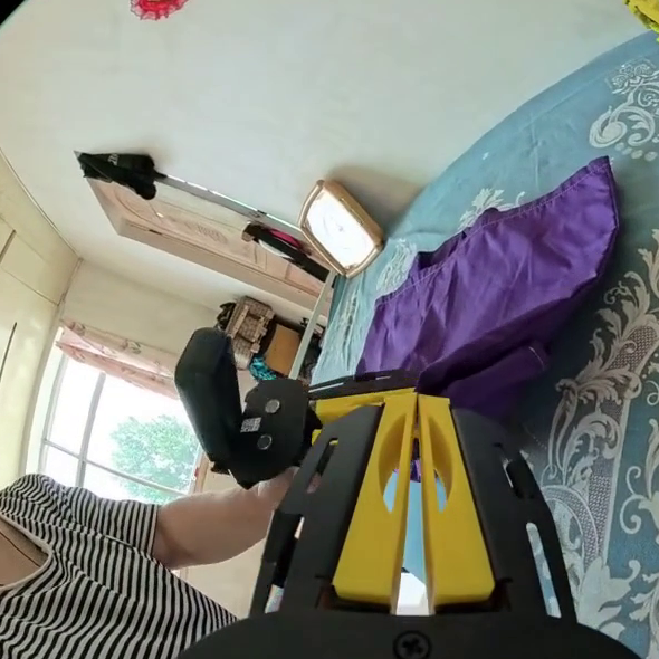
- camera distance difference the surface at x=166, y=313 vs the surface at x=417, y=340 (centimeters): 252.4
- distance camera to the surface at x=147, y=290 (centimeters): 300.8
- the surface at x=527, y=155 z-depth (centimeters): 43.2
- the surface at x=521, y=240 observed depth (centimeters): 32.7
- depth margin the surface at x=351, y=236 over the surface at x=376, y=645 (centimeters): 112.6
